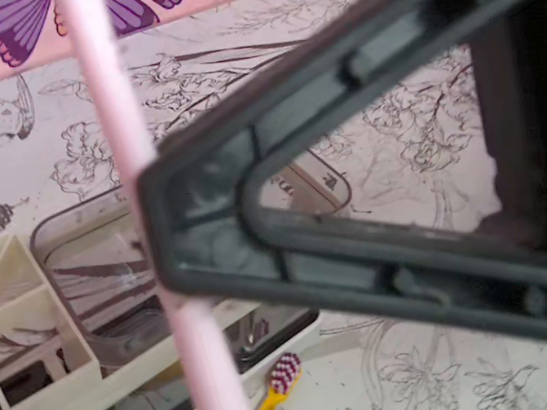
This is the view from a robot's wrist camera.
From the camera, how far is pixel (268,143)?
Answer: I'd estimate 0.068 metres.
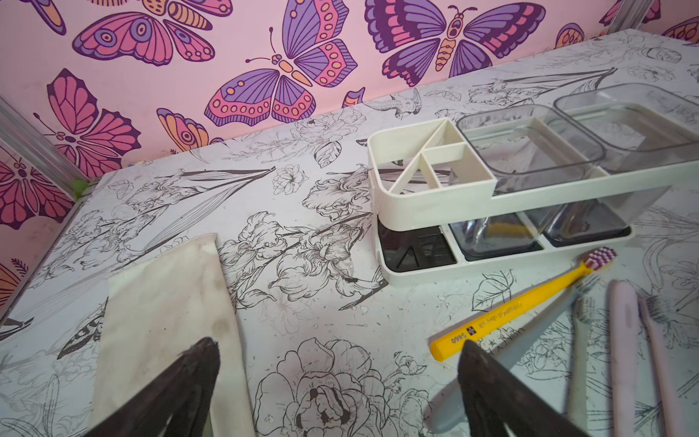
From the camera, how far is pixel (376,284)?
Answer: I'd estimate 0.244 metres.
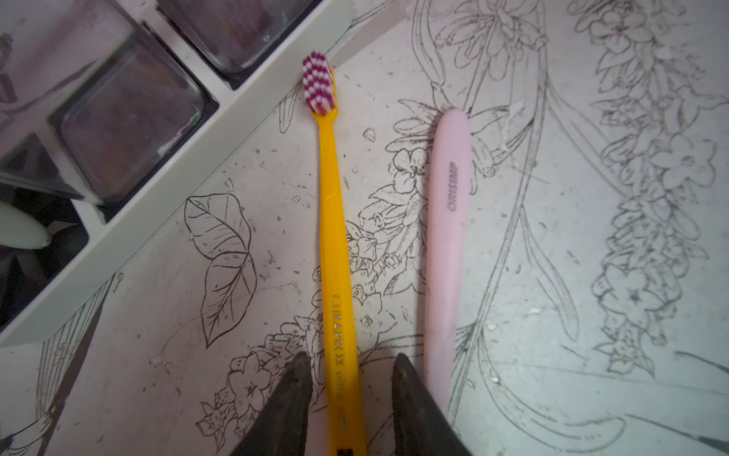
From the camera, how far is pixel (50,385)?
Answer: I'd estimate 0.118 metres.
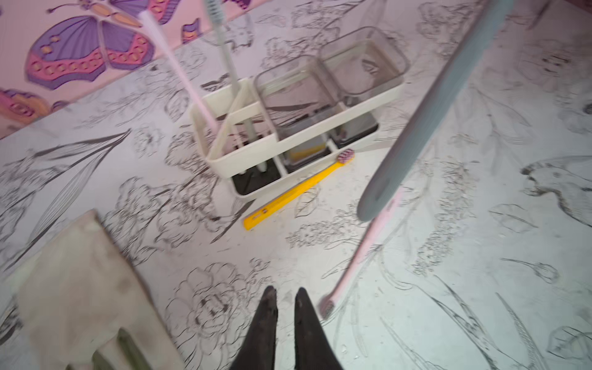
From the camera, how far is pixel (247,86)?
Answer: I'd estimate 0.222 metres.
